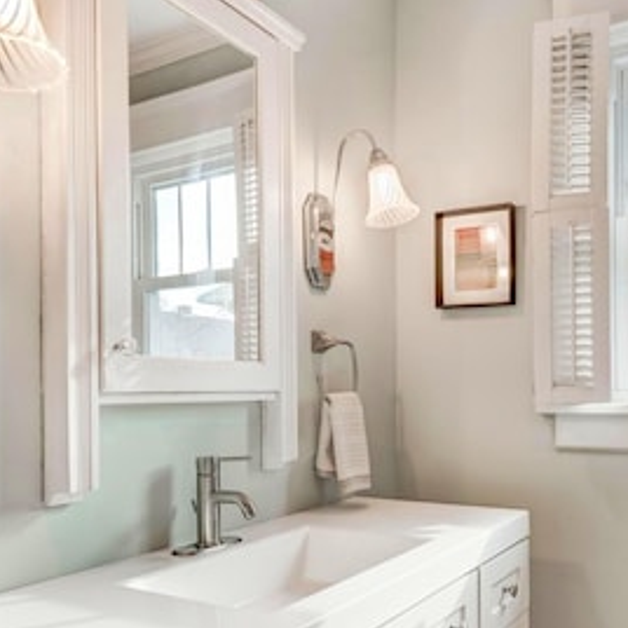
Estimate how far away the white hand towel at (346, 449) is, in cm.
179.2
